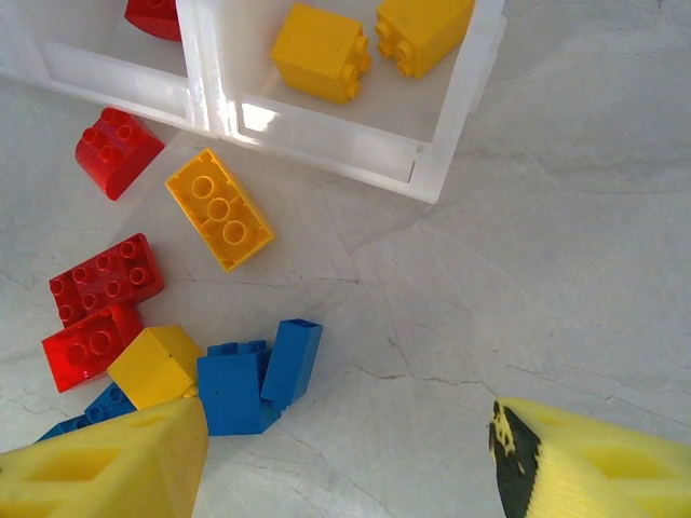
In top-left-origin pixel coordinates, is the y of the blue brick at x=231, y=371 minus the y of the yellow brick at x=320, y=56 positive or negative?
Positive
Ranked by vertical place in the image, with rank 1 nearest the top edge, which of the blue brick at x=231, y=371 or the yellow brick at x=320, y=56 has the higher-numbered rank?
The blue brick
